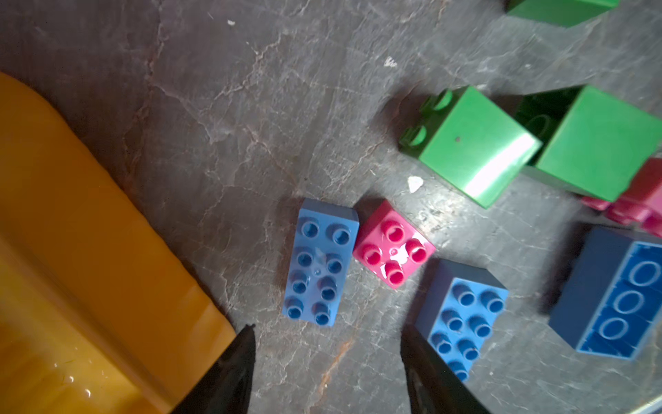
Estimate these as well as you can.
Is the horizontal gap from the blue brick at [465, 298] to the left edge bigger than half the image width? yes
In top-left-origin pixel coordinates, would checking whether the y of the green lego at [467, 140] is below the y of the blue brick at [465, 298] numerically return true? yes
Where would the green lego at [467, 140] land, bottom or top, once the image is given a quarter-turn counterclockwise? top
